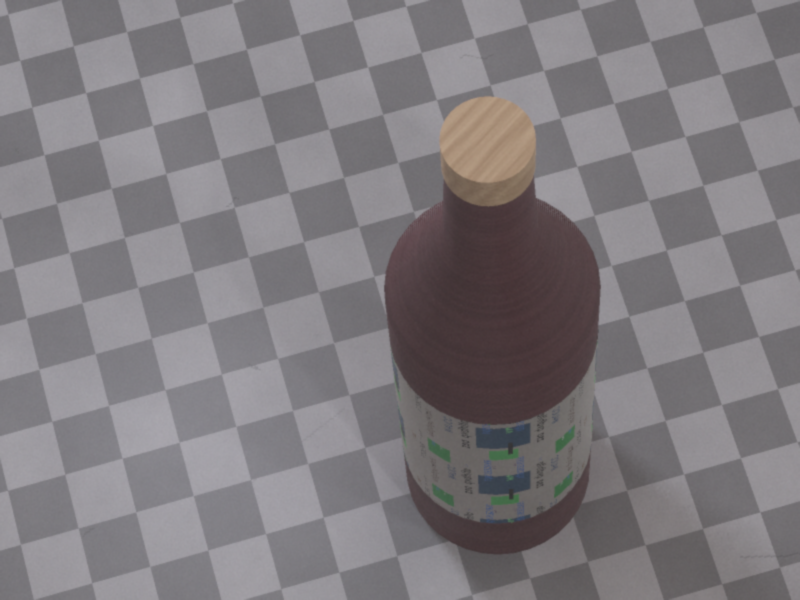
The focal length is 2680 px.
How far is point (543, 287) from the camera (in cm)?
90.2
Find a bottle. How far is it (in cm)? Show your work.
Position in the image: (494, 342)
Endpoints: (387, 319), (597, 331)
Span in the image = √((597 - 387)² + (331 - 319)²) = 210 px
Physical span ≈ 7.3 cm
Depth = focal length × physical span / span in the image = 2680 × 7.3 / 210 = 93.2 cm
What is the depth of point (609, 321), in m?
1.14
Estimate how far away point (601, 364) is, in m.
1.13
